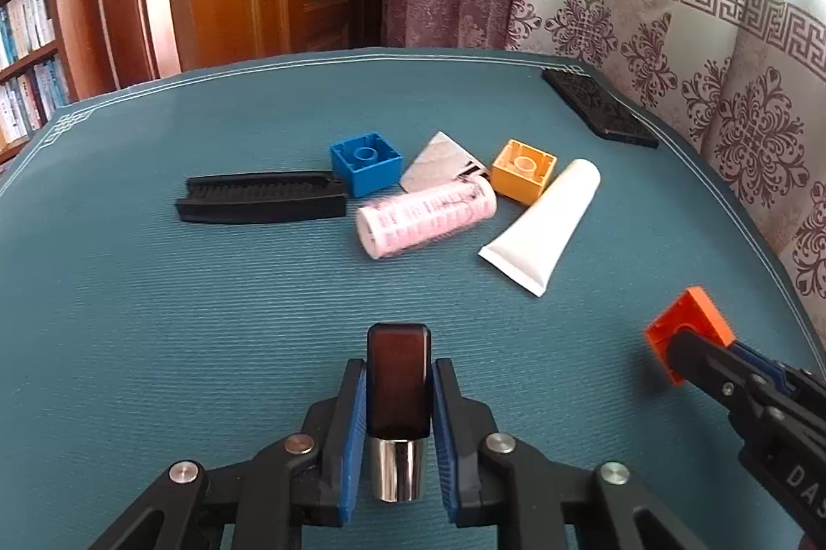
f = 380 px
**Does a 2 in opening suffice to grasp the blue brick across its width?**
yes

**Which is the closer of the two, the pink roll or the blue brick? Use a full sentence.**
Of the pink roll and the blue brick, nearest the camera position is the pink roll.

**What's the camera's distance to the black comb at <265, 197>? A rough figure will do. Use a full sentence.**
From where the picture was taken, the black comb at <265, 197> is about 8 in away.

